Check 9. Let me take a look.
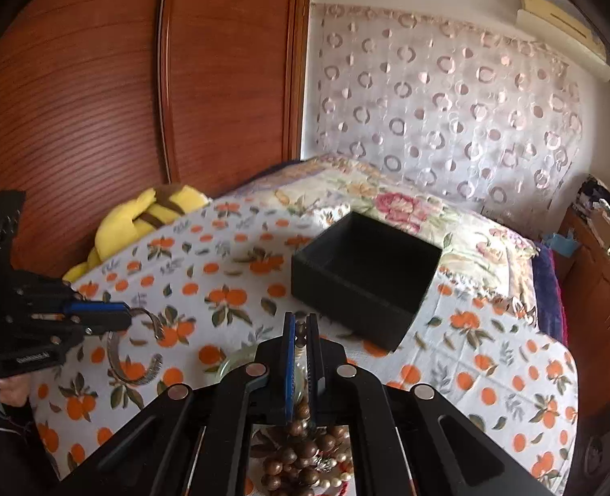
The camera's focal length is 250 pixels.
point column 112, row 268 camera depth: 28cm
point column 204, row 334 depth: 22cm
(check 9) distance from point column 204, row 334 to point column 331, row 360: 18cm
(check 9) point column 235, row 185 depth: 113cm
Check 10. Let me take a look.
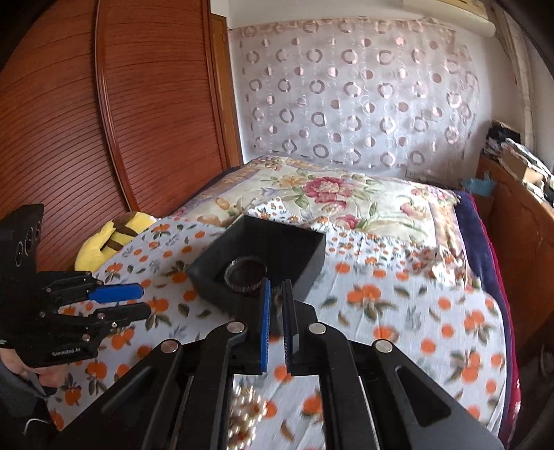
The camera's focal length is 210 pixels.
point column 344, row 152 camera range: 186cm
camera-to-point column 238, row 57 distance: 163cm
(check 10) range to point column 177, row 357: 6cm
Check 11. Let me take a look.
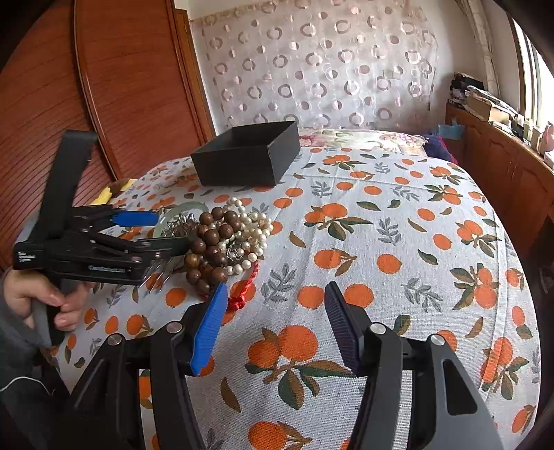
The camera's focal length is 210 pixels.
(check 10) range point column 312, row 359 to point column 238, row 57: 248cm
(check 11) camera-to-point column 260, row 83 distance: 175cm
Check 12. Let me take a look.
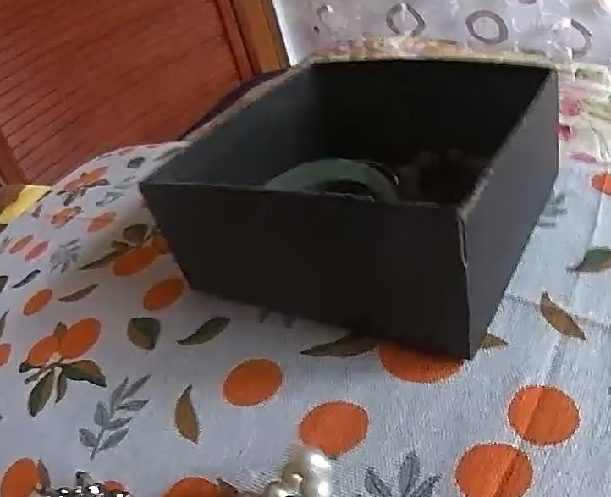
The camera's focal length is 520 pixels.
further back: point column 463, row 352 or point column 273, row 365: point column 273, row 365
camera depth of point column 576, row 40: 166cm
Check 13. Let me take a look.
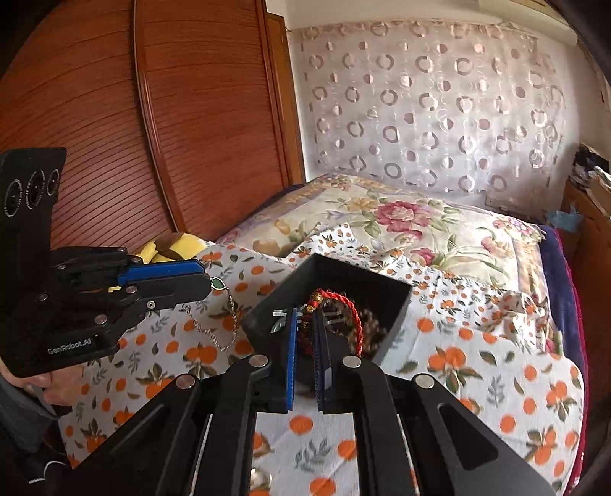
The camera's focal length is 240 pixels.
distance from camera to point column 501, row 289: 54cm
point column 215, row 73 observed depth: 74cm
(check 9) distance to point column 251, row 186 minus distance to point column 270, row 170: -27cm
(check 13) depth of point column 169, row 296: 11cm
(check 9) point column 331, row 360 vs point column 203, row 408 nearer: point column 203, row 408
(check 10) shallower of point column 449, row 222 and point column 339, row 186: point column 449, row 222
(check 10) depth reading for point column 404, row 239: 70cm
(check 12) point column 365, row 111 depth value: 26cm
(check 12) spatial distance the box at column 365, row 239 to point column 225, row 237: 6cm
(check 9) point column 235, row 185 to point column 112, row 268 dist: 91cm
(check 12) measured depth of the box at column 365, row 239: 15cm
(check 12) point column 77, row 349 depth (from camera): 22cm
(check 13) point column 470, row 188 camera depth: 150cm
